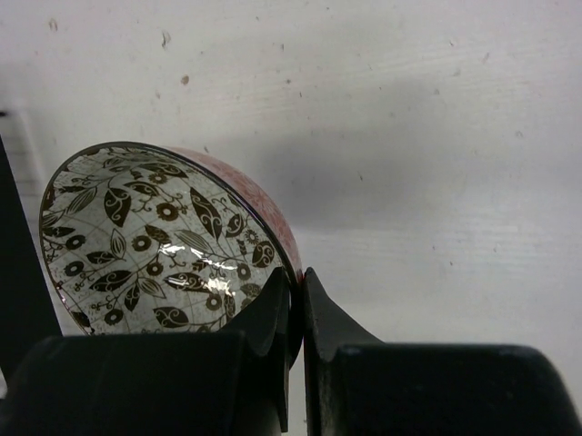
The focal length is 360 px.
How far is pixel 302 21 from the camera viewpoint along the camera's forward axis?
20.7 cm

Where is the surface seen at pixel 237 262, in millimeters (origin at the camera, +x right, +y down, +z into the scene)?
(-31, 20, 184)

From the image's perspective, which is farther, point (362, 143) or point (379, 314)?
point (379, 314)

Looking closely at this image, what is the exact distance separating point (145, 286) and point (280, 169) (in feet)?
0.359

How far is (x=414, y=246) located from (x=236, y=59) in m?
0.163

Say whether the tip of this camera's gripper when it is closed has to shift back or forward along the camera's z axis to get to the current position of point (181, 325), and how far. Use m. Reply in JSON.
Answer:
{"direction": "forward", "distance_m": 0.033}

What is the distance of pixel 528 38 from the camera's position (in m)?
0.181

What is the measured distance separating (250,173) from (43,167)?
18.3 cm

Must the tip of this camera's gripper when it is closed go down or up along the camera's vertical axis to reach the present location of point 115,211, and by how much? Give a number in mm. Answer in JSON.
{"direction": "up", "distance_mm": 24}

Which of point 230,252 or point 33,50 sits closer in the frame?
point 230,252

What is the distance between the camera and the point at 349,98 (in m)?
0.213

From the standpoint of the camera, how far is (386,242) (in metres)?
0.232

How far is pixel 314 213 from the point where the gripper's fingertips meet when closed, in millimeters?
94

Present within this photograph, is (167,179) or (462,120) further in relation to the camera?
(462,120)

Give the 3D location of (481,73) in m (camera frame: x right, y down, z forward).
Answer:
(0.099, -0.081, 0.191)

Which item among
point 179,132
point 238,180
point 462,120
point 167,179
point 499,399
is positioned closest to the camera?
point 499,399

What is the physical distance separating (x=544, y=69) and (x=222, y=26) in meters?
0.183

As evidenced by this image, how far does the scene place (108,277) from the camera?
17.3 centimetres

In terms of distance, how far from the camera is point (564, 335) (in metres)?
0.220

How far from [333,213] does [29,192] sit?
10.21 inches

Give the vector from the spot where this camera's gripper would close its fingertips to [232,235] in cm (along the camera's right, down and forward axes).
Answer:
(-3.2, -1.2, 3.2)

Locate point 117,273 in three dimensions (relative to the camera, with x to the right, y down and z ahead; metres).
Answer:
(-0.089, 0.025, 0.175)

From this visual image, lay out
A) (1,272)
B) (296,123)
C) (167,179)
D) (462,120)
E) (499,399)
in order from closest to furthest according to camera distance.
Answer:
1. (499,399)
2. (167,179)
3. (462,120)
4. (296,123)
5. (1,272)

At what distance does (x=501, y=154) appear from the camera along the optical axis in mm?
200

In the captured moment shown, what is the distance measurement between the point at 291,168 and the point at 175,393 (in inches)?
8.25

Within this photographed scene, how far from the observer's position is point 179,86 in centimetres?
23.8

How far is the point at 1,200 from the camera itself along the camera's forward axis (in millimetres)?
269
